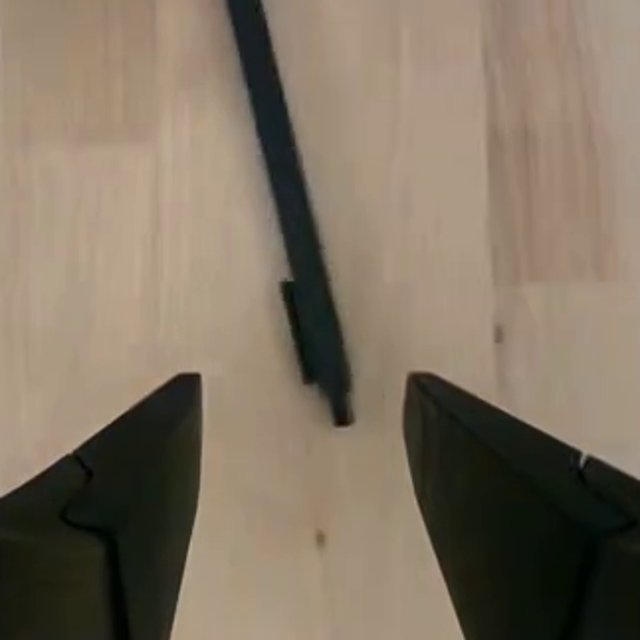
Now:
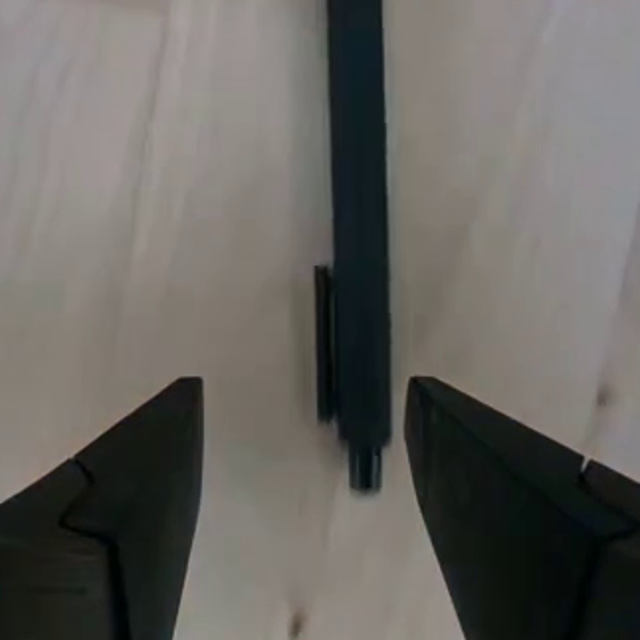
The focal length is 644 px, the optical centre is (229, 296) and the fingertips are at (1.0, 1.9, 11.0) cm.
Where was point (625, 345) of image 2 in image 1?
[505, 299]
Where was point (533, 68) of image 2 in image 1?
[396, 127]
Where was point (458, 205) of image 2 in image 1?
[367, 222]
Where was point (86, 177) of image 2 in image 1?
[121, 257]
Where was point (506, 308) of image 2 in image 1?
[416, 285]
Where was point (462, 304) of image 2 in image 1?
[385, 287]
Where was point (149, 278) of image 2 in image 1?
[172, 311]
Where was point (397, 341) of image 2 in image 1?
[344, 319]
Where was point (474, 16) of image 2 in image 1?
[350, 101]
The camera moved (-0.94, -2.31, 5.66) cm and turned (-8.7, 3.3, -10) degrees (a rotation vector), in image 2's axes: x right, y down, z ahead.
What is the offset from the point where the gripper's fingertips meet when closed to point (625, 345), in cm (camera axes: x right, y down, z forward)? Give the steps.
Match in image 1: (505, 299)
Lens distortion: small
With the camera's turn undone = (505, 299) rotated by (8.7, -3.3, 10) degrees = (467, 246)
Shift in x = 467 - 625 = -158 px
Pixels from centre = 467 - 229 = 238 px
Depth = (focal length * move right - pixels from centre * move ahead) / shift = (644 * (-0.94) - 238 * 5.66) / (-158) = (-605.36 - 1347.08) / (-158) = -1952.44 / (-158) = 12.4 cm
Right of the camera = (x - centre x) * depth / focal length = (625 - 229) * 12.4 / 644 = 7.6 cm
Down from the camera = (y - centre y) * depth / focal length = (345 - 296) * 12.4 / 644 = 0.9 cm
From the fingertips = (right, down, depth) - fingertips = (7.6, 0.9, 12.4) - (1.0, 1.9, 11.0) = (6.6, -1.0, 1.4) cm
If I closed now, would that point be between the fingertips? no
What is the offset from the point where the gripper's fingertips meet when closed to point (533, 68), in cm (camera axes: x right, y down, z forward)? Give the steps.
Match in image 1: (396, 127)
Lens distortion: small
With the camera's turn undone = (396, 127) rotated by (8.7, -3.3, 10) degrees = (401, 51)
Shift in x = 401 - 533 = -132 px
Pixels from centre = 401 - 229 = 172 px
Depth = (focal length * move right - pixels from centre * move ahead) / shift = (644 * (-0.94) - 172 * 5.66) / (-132) = (-605.36 - 973.52) / (-132) = -1578.88 / (-132) = 12.0 cm
Right of the camera = (x - centre x) * depth / focal length = (533 - 229) * 12.0 / 644 = 5.7 cm
Down from the camera = (y - centre y) * depth / focal length = (68 - 296) * 12.0 / 644 = -4.2 cm
From the fingertips = (right, down, depth) - fingertips = (5.7, -4.2, 12.0) - (1.0, 1.9, 11.0) = (4.7, -6.1, 1.0) cm
If I closed now, would that point be between the fingertips? no
